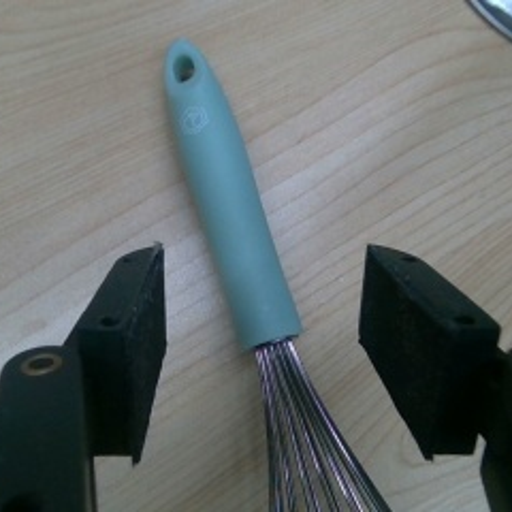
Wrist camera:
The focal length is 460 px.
How about the teal handle, does it exceed 4 cm across? (Y/N) -> N
Could you work out the distance between the teal handle at (208,133) and the whisk at (316,474)? [cm] -> roughly 11.9 cm
Give me the range from the camera to the whisk at (316,474). [cm] -> roughly 14.3 cm
